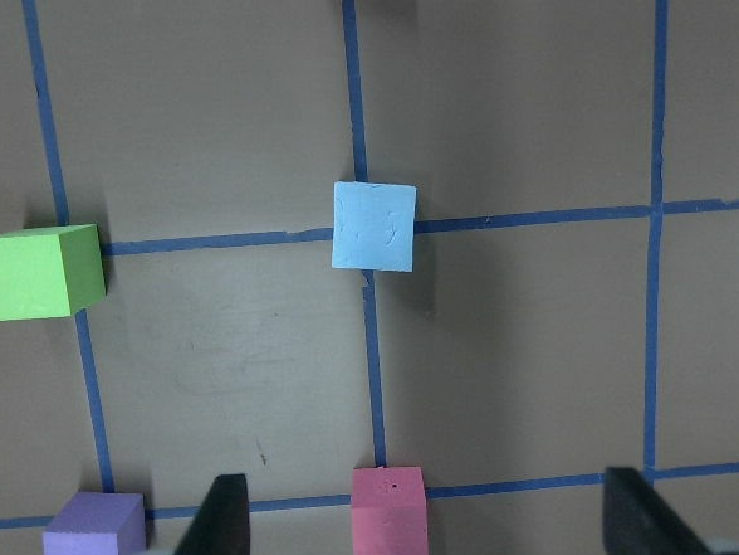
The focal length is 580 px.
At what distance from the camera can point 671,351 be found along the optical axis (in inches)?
19.65

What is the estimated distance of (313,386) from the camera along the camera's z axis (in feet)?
1.643

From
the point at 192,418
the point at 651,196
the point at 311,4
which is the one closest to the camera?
the point at 311,4

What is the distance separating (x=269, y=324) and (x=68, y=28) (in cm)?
27.4

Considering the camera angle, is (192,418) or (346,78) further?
(192,418)

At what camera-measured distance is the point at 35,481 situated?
1.687ft

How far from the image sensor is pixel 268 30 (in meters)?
0.444

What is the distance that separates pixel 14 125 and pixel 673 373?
1.897 ft

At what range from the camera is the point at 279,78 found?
45.1cm

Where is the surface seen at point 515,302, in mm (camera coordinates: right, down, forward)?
(123, 21, 489)

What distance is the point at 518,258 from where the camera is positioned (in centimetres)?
48.1

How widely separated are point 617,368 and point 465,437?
0.144 metres

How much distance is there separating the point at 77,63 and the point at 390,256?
0.282 metres

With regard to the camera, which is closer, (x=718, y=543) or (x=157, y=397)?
(x=157, y=397)

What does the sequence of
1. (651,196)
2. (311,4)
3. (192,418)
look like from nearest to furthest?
(311,4) → (651,196) → (192,418)

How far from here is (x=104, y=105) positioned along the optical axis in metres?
0.453

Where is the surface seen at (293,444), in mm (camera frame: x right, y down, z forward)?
(-66, 146, 511)

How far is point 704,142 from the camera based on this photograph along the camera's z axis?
1.524 feet

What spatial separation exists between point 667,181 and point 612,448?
0.236m

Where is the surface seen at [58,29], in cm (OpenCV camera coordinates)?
(-23.5, -18.8, 44.2)

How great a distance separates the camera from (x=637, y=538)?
12.6 centimetres

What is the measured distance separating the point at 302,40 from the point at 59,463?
412mm

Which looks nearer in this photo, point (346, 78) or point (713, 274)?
point (346, 78)
